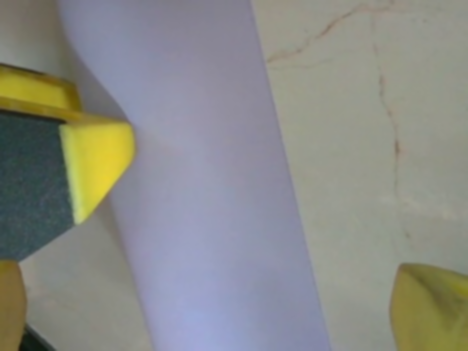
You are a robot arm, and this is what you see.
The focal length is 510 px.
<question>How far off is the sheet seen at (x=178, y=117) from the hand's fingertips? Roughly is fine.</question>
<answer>101 millimetres</answer>
